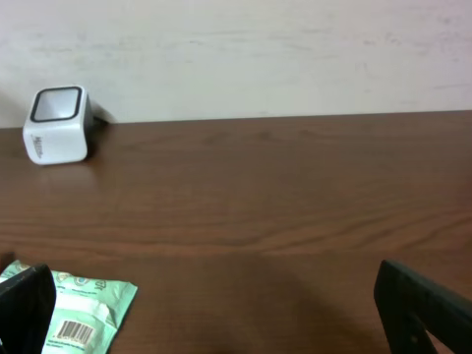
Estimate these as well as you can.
Query: Does the teal packet at column 93, row 300 fall inside the left half of the frame?
Result: yes
Query: Which half of the photo, right or left, would you crop off to keep the teal packet at column 93, row 300?
Result: right
